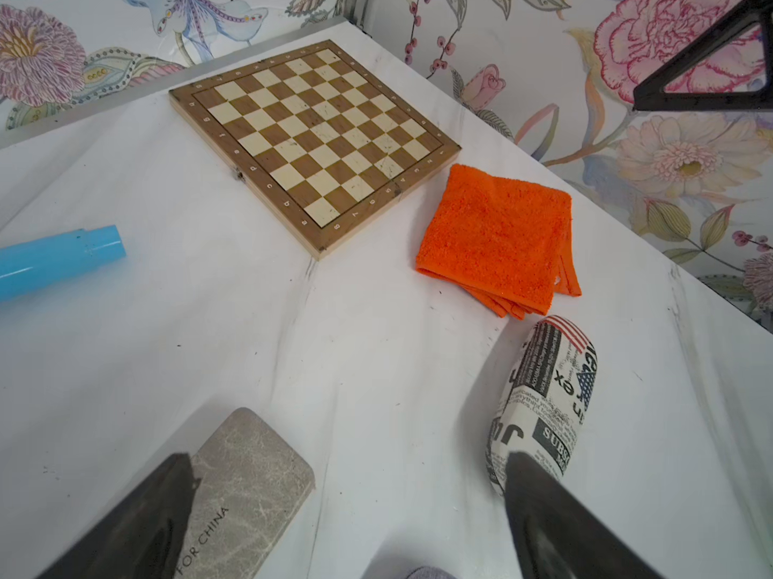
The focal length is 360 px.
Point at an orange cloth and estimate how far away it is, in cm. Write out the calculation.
Location: (496, 247)
Edges: (489, 307), (525, 181)
Apparent size = sqrt((525 - 489)^2 + (307 - 181)^2) = 131 px
Actual size ≈ 14.0 cm
Distance from the camera = focal length * actual size / apparent size = 360 * 14.0 / 131 = 38.5 cm
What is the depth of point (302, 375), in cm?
27.9
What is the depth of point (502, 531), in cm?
25.7
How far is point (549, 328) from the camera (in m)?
0.312
